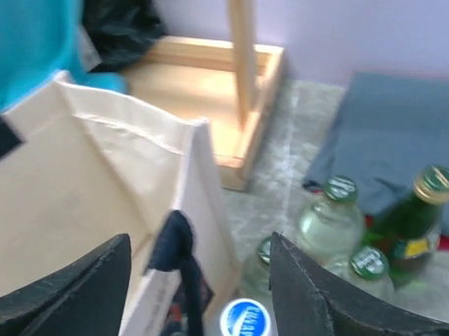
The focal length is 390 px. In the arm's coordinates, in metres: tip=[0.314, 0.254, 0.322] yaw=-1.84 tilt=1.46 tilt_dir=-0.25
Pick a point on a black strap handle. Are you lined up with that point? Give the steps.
Black strap handle: pixel (187, 297)
Spot straight below the gripper: (228, 319)
Offset right in the picture: about -0.028 m
Offset up in the picture: about 0.017 m
Picture right, in the arm's axes = (cos(yaw), sin(yaw)) = (cos(-1.84), sin(-1.84)) = (-0.266, -0.964)
Picture up, in the arm's axes = (-sin(yaw), cos(yaw)) = (0.964, -0.266)
Move = offset right * picture right + offset up * picture up = -0.028 * (-0.266, -0.964) + 0.017 * (0.964, -0.266) = (0.024, 0.022) m
Goal = tip + move = (0.314, 0.254) + (0.024, 0.022) = (0.338, 0.276) m
Length of the move = sqrt(0.024^2 + 0.022^2) = 0.033 m
Lined up (within 0.02 m)? 0.033 >= 0.02, so no
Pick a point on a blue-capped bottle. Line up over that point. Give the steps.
Blue-capped bottle: pixel (246, 323)
Spot straight below the gripper: (228, 319)
Offset right in the picture: about 0.010 m
Offset up in the picture: about -0.002 m
Picture right, in the arm's axes = (cos(yaw), sin(yaw)) = (cos(-1.84), sin(-1.84)) = (-0.266, -0.964)
Picture up, in the arm's axes = (-sin(yaw), cos(yaw)) = (0.964, -0.266)
Move = offset right * picture right + offset up * picture up = 0.010 * (-0.266, -0.964) + (-0.002) * (0.964, -0.266) = (-0.005, -0.009) m
Goal = tip + move = (0.314, 0.254) + (-0.005, -0.009) = (0.309, 0.245) m
Length of the move = sqrt((-0.005)^2 + (-0.009)^2) = 0.010 m
Lined up before the move (within 0.02 m)? 0.010 < 0.02, so yes
